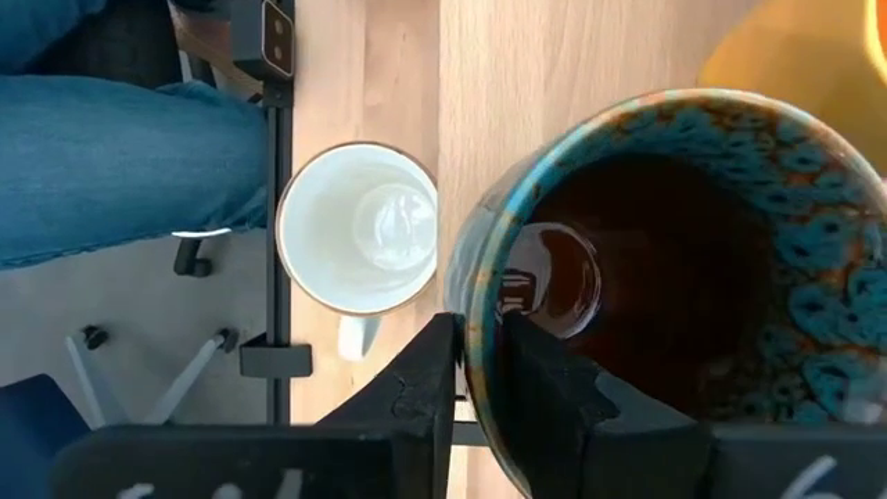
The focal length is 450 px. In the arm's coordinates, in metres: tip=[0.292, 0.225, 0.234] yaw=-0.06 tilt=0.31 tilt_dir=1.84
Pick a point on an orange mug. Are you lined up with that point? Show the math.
Orange mug: at (818, 50)
Spot straight below the gripper: (484, 327)
Error right in the image ≈ 0.091 m
Error up in the image ≈ 0.073 m
Image right, in the arm's axes = (cos(yaw), sin(yaw)) = (cos(-0.06), sin(-0.06)) = (0.998, -0.060)
Image up, in the arm's axes = (-sin(yaw), cos(yaw)) = (0.060, 0.998)
Move = error right × image right + error up × image up = 0.091 × (0.998, -0.060) + 0.073 × (0.060, 0.998) = (0.095, 0.067) m
New position = tip + move = (0.292, 0.225) + (0.095, 0.067) = (0.387, 0.292) m
Length of the move = √(0.095² + 0.067²) = 0.116 m
Lined up (within 0.02 m)? 0.116 ≥ 0.02, so no
